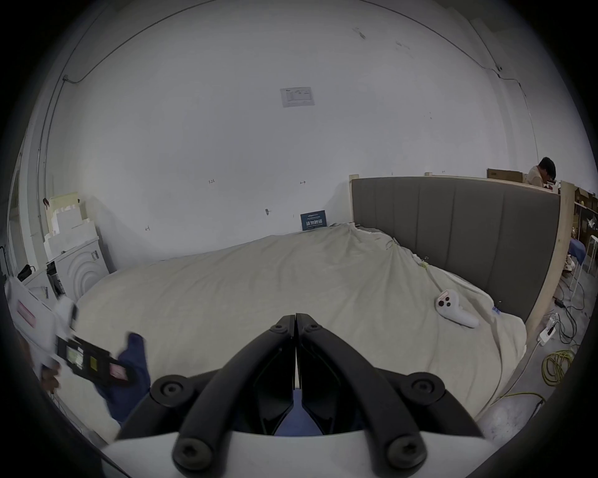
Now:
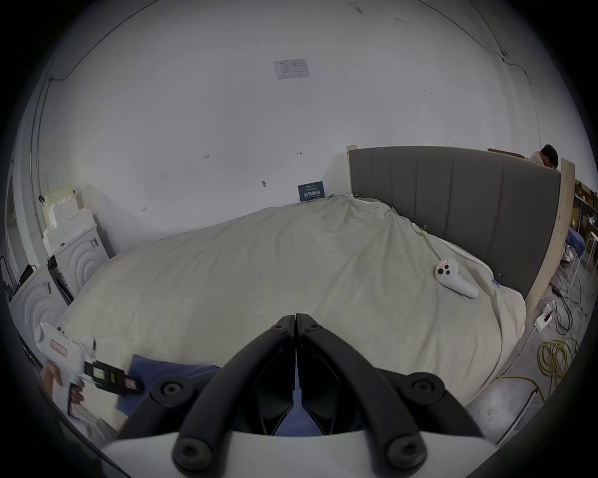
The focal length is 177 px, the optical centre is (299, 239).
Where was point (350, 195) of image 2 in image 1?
[352, 224]
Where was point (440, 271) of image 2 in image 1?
[441, 303]
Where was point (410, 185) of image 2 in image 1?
[411, 216]
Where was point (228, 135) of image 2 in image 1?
[233, 161]
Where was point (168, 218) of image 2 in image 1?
[171, 240]
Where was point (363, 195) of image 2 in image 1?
[365, 225]
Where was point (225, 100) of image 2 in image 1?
[231, 126]
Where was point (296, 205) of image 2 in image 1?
[299, 234]
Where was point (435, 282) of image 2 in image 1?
[436, 314]
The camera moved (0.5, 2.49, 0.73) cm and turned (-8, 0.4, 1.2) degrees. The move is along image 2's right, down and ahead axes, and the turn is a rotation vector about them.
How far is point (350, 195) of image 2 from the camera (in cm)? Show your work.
Same point in image 1: (352, 224)
Lens distortion: small
Without the rotation = (352, 224) rotated by (8, -0.4, -1.2) degrees = (351, 198)
Parallax in y = 198 - 195 = 3 px, too small to triangulate
Depth ~ 95.6 cm
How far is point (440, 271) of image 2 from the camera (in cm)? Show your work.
Same point in image 1: (441, 303)
Lens distortion: too large to triangulate
Depth ~ 33.6 cm
